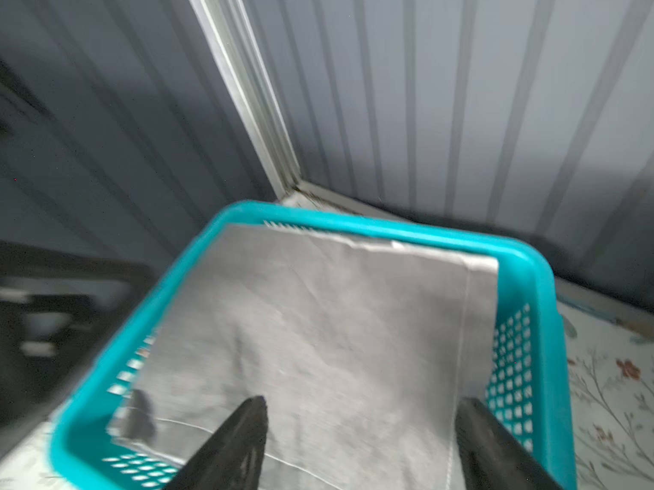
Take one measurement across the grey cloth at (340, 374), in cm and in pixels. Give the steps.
Actual span ≈ 25.8 cm
Edges: (152, 348), (480, 395)
Span in the image = √((480 − 152)² + (395 − 348)²) = 331 px
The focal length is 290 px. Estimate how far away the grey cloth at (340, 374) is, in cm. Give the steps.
Distance from the camera = focal length × actual span ÷ span in the image = 290 × 25.8 ÷ 331 = 22.6 cm
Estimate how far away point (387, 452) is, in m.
0.195
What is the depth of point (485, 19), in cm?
24.4
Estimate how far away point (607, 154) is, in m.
0.249
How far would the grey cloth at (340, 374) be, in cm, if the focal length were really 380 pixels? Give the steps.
Distance from the camera = focal length × actual span ÷ span in the image = 380 × 25.8 ÷ 331 = 29.6 cm
